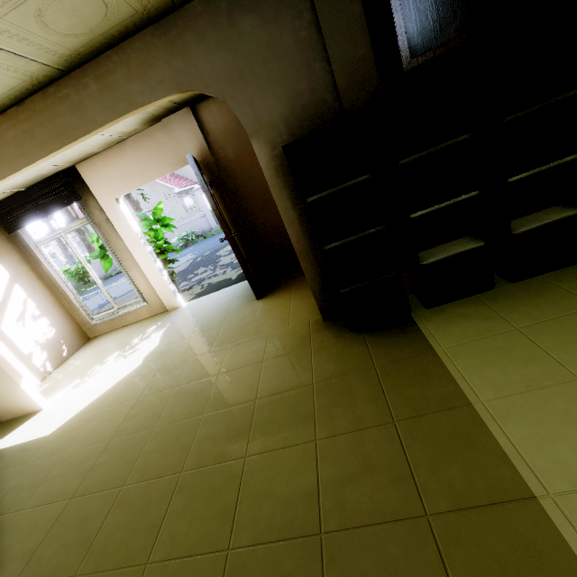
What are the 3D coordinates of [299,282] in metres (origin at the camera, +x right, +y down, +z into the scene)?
(0.17, -0.09, 4.24)

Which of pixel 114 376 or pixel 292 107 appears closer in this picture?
pixel 292 107

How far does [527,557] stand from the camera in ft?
3.51

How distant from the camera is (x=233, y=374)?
2838 mm

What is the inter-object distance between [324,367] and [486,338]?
120cm

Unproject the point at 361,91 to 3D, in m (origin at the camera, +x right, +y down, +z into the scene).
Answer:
(0.56, -1.50, 2.20)

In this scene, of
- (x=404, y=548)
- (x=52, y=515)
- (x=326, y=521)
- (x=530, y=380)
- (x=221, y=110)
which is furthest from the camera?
(x=221, y=110)

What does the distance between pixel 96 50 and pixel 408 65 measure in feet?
7.55

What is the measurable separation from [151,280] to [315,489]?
4681mm

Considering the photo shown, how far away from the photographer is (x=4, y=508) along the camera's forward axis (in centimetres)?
240

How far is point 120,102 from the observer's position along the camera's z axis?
90.8 inches

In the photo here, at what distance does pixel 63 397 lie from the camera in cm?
391

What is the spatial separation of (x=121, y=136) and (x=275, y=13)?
3124 mm

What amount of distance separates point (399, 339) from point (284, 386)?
3.37ft

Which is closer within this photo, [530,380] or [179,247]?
[530,380]

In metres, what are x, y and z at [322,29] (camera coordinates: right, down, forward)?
(0.24, -1.85, 2.06)

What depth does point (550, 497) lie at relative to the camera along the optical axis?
1191 millimetres

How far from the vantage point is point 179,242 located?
54.6 ft

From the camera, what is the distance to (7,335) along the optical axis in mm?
4535

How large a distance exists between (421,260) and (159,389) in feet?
9.62

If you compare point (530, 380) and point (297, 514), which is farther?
point (530, 380)

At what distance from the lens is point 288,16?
2.05 meters

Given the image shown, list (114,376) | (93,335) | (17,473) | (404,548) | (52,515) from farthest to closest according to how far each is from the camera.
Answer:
(93,335) → (114,376) → (17,473) → (52,515) → (404,548)
